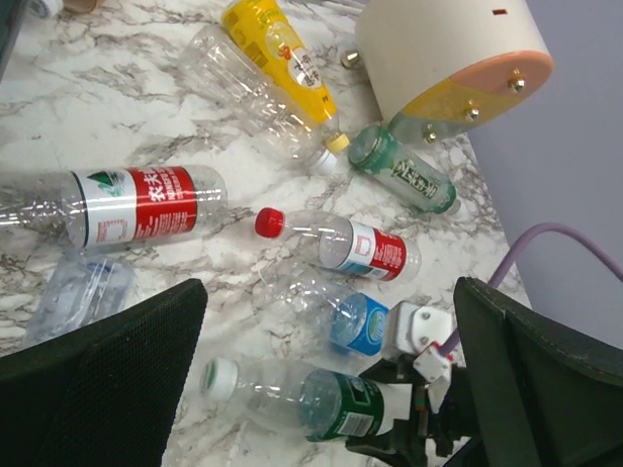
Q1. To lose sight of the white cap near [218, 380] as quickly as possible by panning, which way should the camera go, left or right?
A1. right

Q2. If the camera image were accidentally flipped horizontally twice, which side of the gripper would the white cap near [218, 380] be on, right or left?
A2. left

